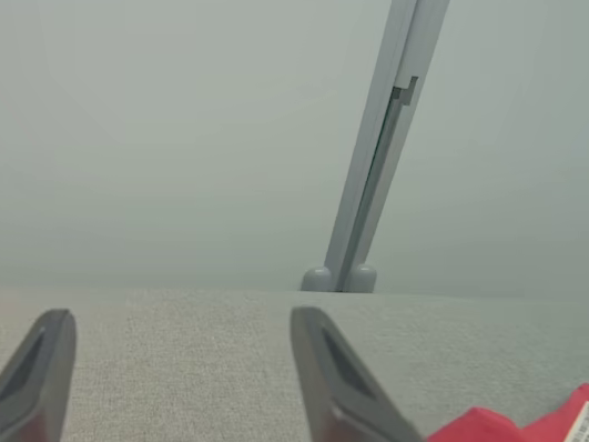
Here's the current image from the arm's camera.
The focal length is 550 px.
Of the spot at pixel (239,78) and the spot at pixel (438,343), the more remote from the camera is the spot at pixel (239,78).
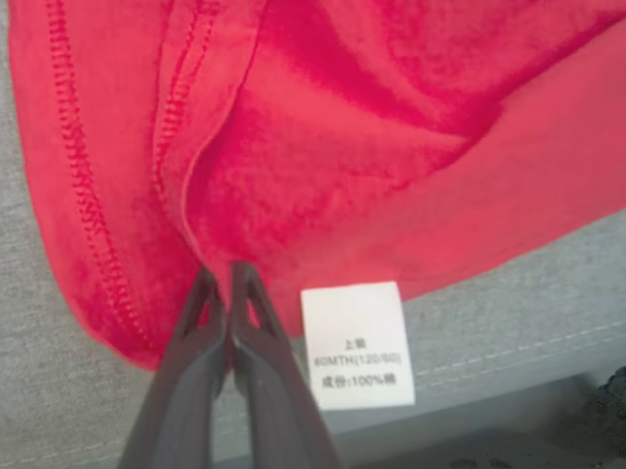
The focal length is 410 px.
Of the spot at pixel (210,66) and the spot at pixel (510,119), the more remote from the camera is the spot at pixel (510,119).
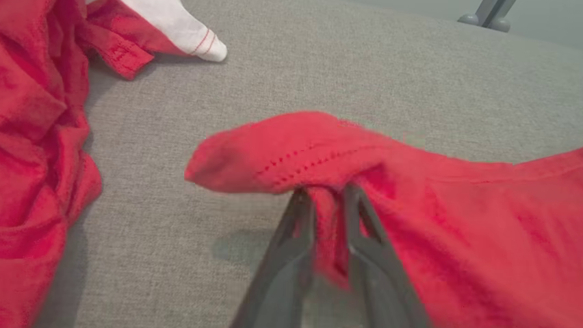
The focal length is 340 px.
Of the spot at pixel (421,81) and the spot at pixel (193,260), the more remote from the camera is the spot at pixel (421,81).
